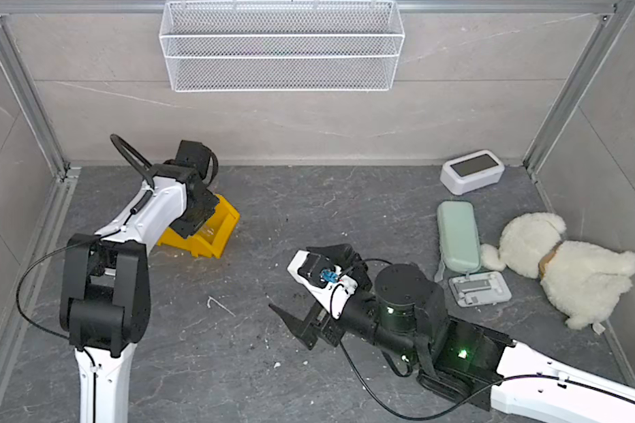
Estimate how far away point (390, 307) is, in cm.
52.4
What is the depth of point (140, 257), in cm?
58.7
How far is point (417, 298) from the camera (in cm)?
51.6
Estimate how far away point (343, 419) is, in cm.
84.7
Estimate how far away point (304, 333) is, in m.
0.621
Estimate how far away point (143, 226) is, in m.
0.641
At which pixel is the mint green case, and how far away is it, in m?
(459, 233), 1.062 m
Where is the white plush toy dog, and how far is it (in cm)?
(584, 281), 91.9 cm
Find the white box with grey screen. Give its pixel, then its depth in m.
(469, 171), 1.162 m
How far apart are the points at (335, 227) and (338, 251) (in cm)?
45.9
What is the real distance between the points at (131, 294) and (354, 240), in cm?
61.8
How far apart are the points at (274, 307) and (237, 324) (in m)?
0.313
